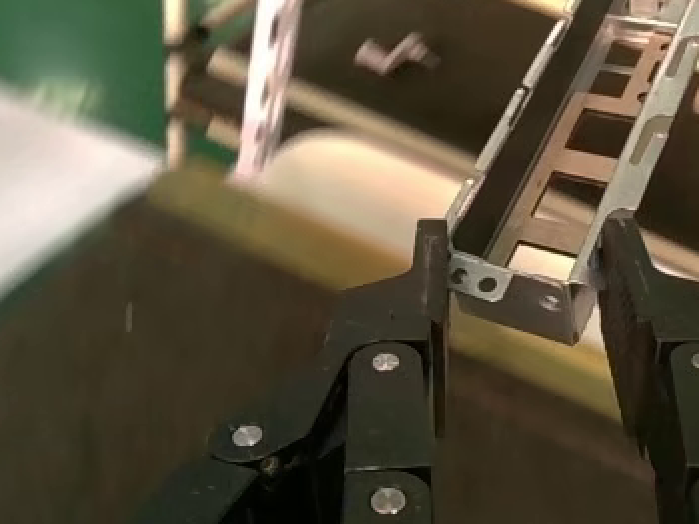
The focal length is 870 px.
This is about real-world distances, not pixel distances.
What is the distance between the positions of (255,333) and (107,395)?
0.075 m

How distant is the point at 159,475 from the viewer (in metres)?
0.393

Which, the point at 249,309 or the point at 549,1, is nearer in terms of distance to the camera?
the point at 249,309

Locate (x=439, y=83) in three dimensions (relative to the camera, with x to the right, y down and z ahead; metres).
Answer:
(0.145, -0.284, 1.371)

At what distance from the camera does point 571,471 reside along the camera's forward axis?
1.357 feet

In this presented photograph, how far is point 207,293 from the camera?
467 mm

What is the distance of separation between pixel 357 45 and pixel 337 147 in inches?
31.76

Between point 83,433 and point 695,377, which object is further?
point 83,433

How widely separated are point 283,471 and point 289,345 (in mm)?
342

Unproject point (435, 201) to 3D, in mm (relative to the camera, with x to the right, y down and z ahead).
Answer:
(62, -43, 615)

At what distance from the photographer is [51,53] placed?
1.867 meters

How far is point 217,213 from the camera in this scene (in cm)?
50.7

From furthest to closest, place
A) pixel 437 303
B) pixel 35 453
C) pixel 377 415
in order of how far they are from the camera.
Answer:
pixel 35 453 → pixel 437 303 → pixel 377 415

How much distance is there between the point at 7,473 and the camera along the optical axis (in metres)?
0.387

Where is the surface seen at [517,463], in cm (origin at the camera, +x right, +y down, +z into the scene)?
(8.1, 9.7, 41.3)

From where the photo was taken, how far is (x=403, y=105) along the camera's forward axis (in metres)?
1.318

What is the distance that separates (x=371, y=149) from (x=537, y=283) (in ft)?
1.575

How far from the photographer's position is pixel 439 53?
1.428 meters

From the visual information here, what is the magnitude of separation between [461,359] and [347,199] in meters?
0.184

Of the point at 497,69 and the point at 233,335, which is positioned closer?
the point at 233,335

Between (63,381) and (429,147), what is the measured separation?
2.940 ft

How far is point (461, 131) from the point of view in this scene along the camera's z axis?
129.8 centimetres

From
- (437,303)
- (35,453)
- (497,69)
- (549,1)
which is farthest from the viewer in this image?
(497,69)
